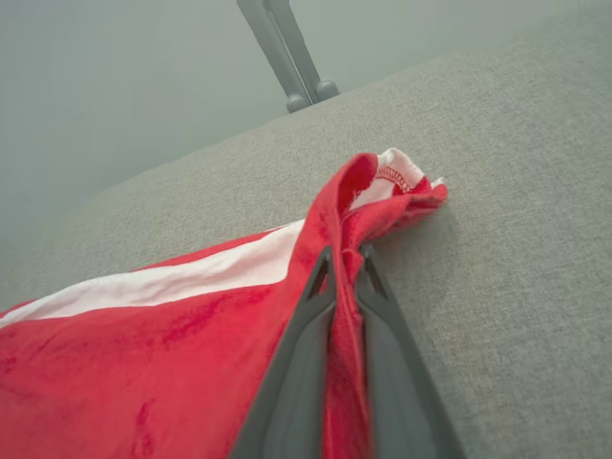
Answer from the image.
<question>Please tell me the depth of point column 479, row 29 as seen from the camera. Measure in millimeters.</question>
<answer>From where the picture was taken, point column 479, row 29 is about 491 millimetres away.</answer>
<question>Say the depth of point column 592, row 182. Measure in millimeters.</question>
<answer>The z-distance from the camera to point column 592, row 182 is 141 millimetres.</answer>
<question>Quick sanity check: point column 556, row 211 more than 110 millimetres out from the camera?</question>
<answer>yes</answer>
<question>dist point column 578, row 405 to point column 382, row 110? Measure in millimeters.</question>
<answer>The distance of point column 578, row 405 from point column 382, row 110 is about 219 millimetres.</answer>
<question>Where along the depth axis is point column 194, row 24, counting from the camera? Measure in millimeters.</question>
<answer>From the lens, point column 194, row 24 is about 493 millimetres away.</answer>
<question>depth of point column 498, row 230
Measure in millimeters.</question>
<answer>The scene depth at point column 498, row 230 is 148 millimetres.</answer>
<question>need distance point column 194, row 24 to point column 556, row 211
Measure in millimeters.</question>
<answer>Measured point to point, point column 194, row 24 and point column 556, row 211 are 554 millimetres apart.</answer>
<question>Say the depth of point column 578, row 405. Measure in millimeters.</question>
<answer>In camera coordinates, point column 578, row 405 has a depth of 98 millimetres.</answer>
